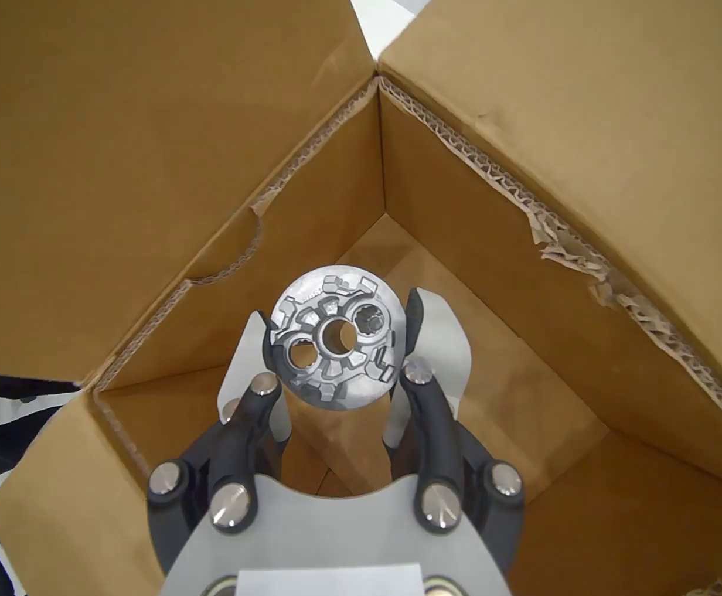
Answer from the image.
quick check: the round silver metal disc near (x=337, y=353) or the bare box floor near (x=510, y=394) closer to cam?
the round silver metal disc
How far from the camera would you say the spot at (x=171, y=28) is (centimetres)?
8.2cm
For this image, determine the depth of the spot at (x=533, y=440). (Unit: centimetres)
25.7cm
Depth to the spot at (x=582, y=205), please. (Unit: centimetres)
12.1cm
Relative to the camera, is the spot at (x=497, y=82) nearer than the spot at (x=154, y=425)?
yes
